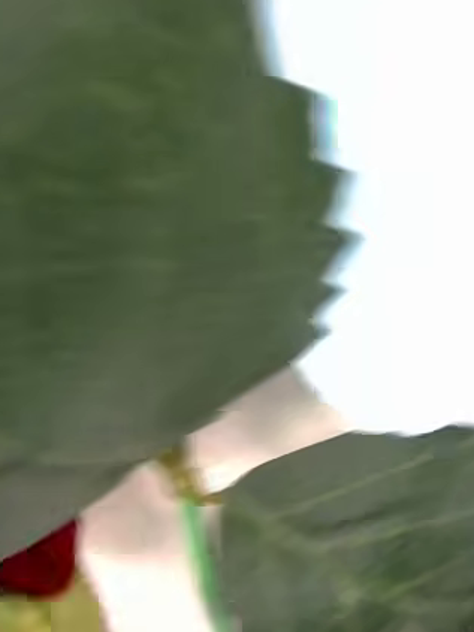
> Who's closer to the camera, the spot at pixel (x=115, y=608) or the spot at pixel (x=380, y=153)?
spot at pixel (x=380, y=153)
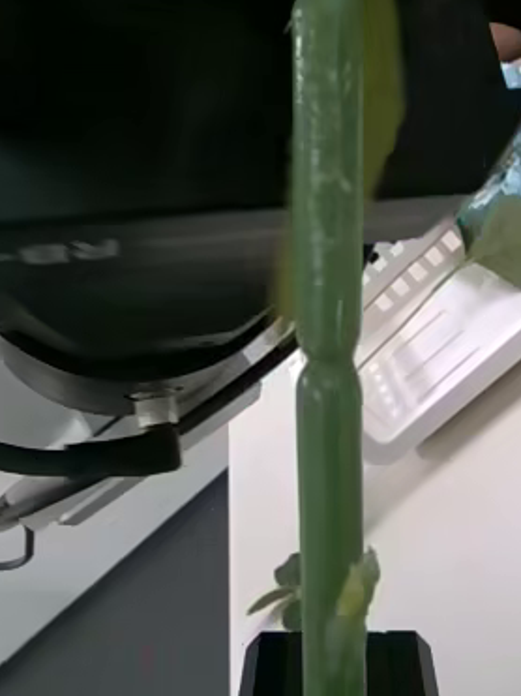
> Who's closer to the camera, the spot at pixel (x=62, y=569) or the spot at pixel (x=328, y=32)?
spot at pixel (x=328, y=32)
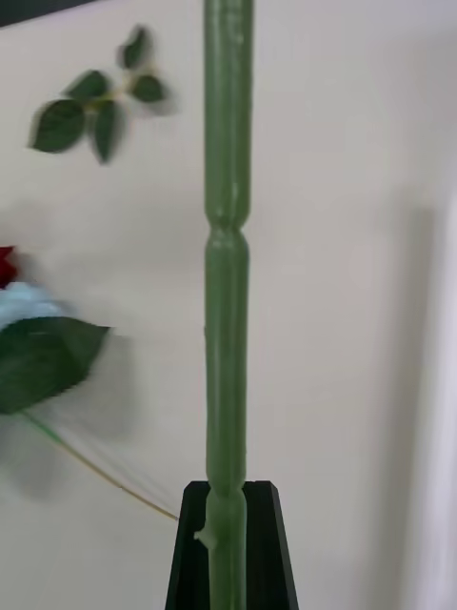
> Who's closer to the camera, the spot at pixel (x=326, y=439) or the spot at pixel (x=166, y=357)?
spot at pixel (x=326, y=439)
